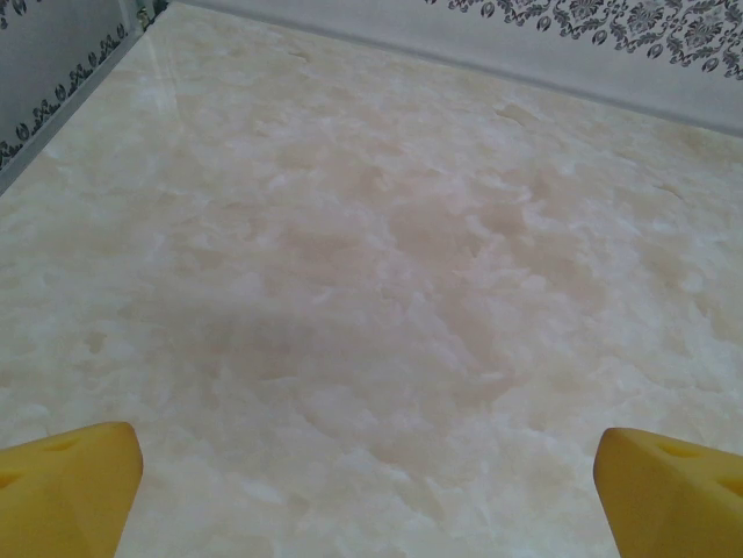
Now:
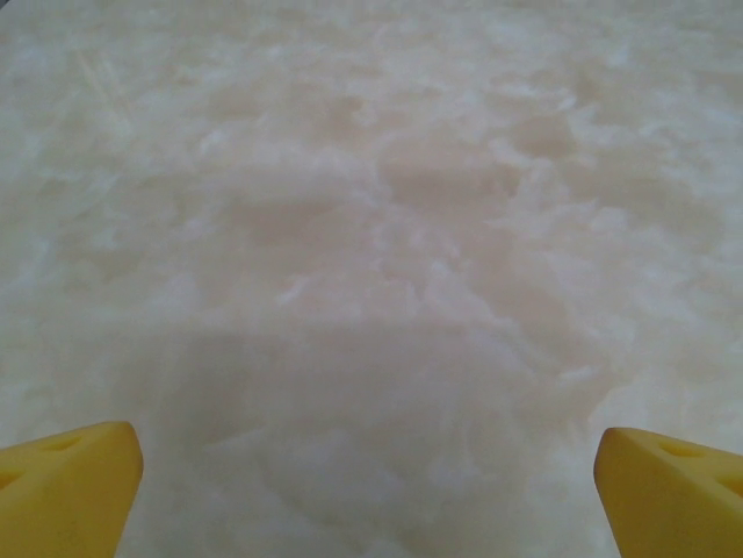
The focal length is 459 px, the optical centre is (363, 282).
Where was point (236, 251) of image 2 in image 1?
[288, 264]
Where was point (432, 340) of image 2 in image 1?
[407, 340]
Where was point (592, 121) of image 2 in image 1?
[539, 213]
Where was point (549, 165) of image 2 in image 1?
[503, 240]
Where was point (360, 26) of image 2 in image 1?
[390, 112]
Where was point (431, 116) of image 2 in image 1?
[429, 191]
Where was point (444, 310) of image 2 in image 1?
[417, 324]
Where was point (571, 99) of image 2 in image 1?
[528, 195]
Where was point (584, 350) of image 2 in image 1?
[499, 362]
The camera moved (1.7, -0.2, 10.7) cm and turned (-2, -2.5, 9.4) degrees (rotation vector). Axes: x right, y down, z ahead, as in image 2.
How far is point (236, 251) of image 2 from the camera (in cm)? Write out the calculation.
Same point in image 1: (288, 264)
Lens distortion: small
Without the rotation = (288, 264) rotated by (2, 2.5, -9.4) degrees = (305, 259)
Shift in x = 305 - 236 = 69 px
Pixels from centre = 305 - 363 = -58 px
Depth = (focal length * move right - pixels from centre * move ahead) / shift = (459 * 1.7 - (-58) * 10.7) / 69 = (780.3 - (-620.6)) / 69 = 1400.9 / 69 = 20.3 cm
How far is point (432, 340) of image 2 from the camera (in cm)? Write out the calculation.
Same point in image 1: (407, 340)
Lens distortion: small
Without the rotation = (407, 340) rotated by (2, 2.5, -9.4) degrees = (435, 315)
Shift in y = 315 - 340 = -25 px
Pixels from centre = 315 - 282 = 33 px
Depth = (focal length * move down - pixels from centre * move ahead) / shift = (459 * (-0.2) - 33 * 10.7) / (-25) = (-91.8 - 353.1) / (-25) = -444.9 / (-25) = 17.8 cm
